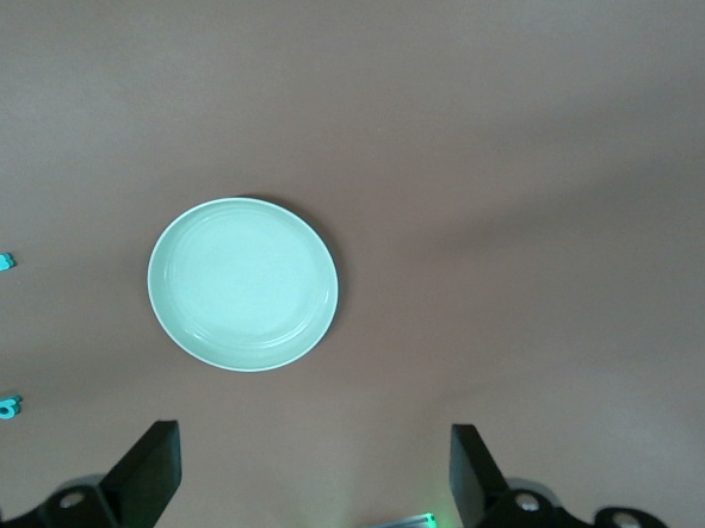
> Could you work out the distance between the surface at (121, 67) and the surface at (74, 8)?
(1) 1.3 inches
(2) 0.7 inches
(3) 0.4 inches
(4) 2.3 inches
4
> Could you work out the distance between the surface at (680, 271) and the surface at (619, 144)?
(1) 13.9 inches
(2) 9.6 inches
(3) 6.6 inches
3
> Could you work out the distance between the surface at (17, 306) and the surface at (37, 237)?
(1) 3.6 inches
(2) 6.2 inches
1
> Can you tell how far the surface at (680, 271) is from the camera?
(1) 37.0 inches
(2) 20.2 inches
2
